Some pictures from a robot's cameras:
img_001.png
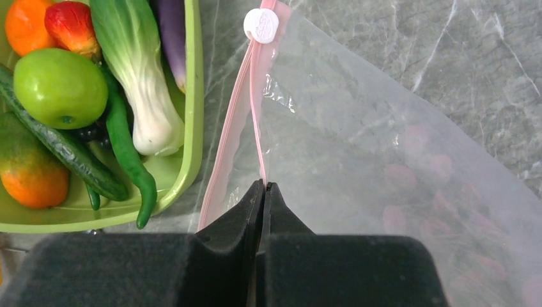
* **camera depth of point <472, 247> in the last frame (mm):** 279
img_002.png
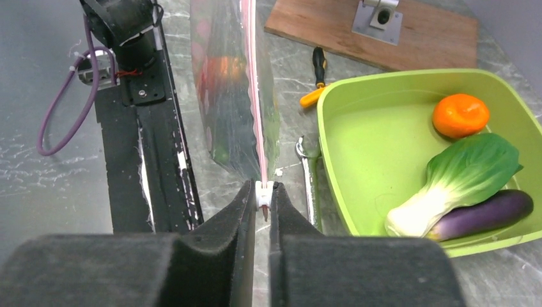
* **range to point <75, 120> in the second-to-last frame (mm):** 287
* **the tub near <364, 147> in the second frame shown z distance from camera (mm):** 478
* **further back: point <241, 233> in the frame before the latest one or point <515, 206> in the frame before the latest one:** point <515, 206> in the frame before the latest one
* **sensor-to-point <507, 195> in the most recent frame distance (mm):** 418
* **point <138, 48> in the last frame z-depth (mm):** 453
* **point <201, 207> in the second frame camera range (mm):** 417
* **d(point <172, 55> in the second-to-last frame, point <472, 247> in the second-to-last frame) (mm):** 385
